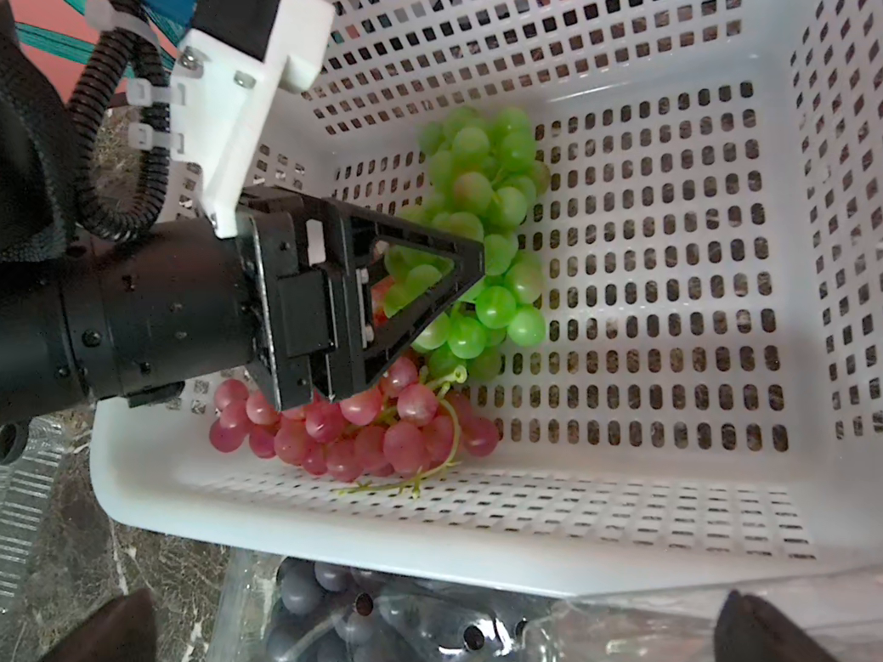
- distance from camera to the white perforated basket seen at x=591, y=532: 18.5 cm
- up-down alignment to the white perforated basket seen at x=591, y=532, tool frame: down: 5.8 cm
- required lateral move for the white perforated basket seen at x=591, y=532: right
